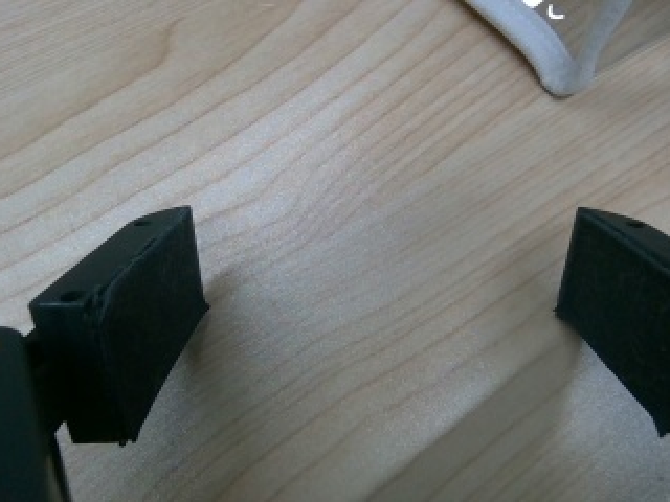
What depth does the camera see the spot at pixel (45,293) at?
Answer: 6.4 cm
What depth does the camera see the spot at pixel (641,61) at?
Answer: 13.8 cm
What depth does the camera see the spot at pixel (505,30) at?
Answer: 13.5 cm
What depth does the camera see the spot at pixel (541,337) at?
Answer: 10.5 cm
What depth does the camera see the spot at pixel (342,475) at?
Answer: 9.4 cm
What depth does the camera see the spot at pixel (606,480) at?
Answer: 9.3 cm
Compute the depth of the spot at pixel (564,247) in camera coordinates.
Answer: 11.4 cm
